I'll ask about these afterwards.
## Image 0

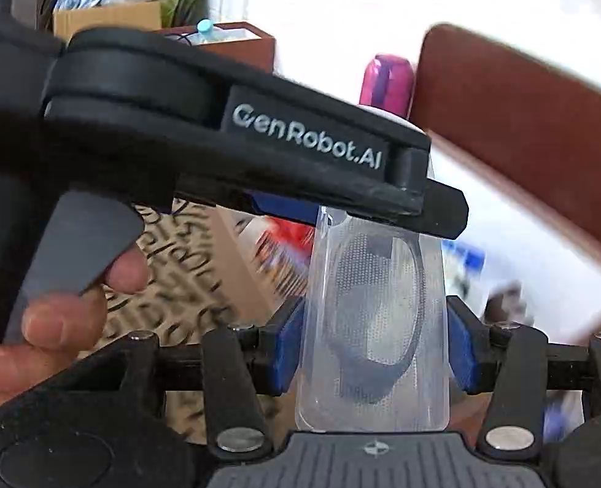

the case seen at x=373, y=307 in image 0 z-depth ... 120 mm
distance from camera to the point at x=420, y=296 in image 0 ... 119 mm
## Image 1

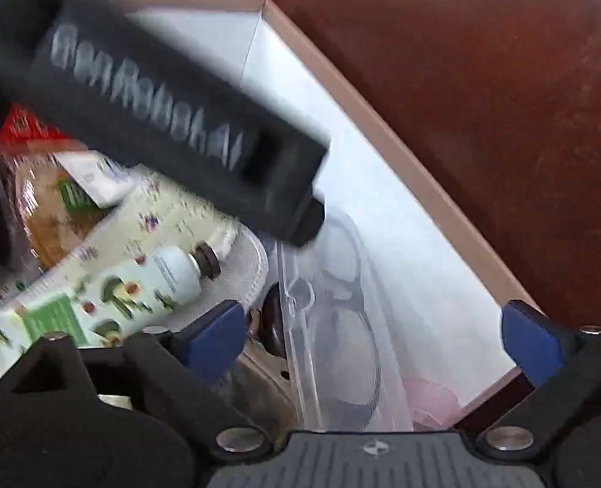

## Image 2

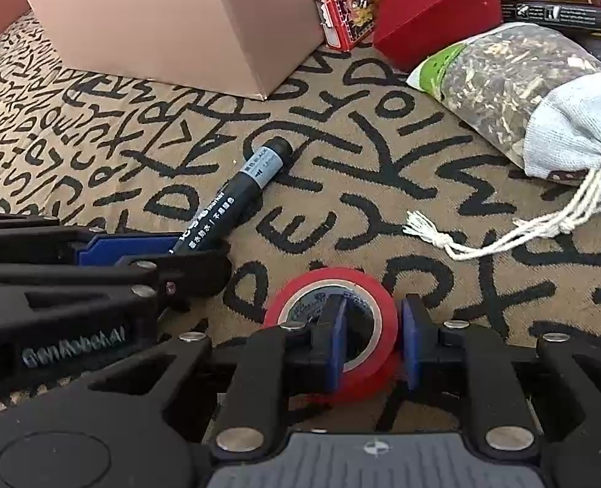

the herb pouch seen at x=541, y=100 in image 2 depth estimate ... 160 mm
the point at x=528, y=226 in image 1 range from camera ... 187 mm
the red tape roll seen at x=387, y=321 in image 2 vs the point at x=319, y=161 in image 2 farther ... the point at x=319, y=161 in image 2
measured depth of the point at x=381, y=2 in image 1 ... 238 mm
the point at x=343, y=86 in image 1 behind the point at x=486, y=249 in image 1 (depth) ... 65 mm
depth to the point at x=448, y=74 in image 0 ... 478 mm
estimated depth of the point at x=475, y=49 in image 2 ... 199 mm
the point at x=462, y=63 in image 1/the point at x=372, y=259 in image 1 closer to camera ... the point at x=462, y=63 in image 1
